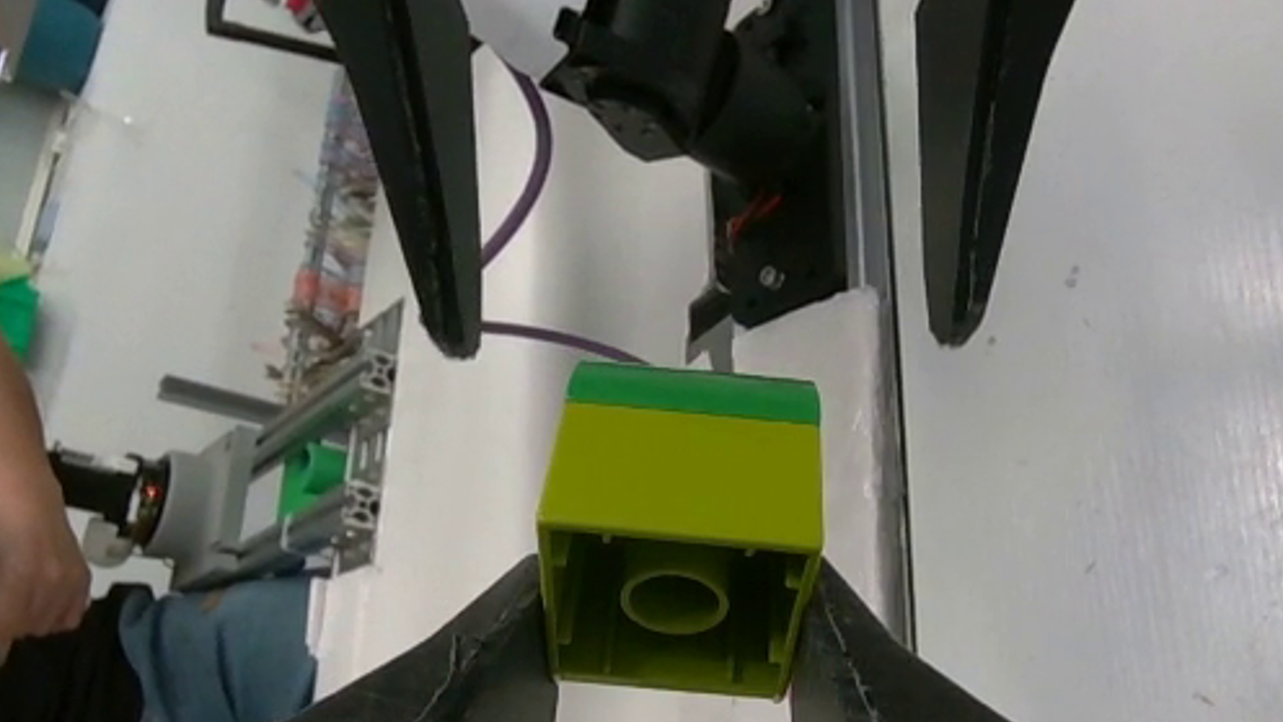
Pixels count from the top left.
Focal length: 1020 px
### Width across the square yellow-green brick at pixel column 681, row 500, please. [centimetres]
Something like 3.1 centimetres.

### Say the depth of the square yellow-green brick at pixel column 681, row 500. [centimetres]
It's roughly 11.5 centimetres from the lens.

